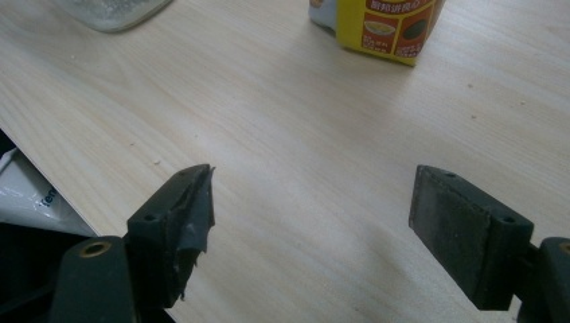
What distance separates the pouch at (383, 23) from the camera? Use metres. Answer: Around 0.145 m
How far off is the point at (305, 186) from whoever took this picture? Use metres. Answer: Around 0.135 m
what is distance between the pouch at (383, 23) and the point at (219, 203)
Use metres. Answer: Around 0.119 m
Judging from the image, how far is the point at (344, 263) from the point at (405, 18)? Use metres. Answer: Around 0.117 m
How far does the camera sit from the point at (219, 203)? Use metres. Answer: Around 0.134 m
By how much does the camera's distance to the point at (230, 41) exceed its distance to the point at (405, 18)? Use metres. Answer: Around 0.046 m
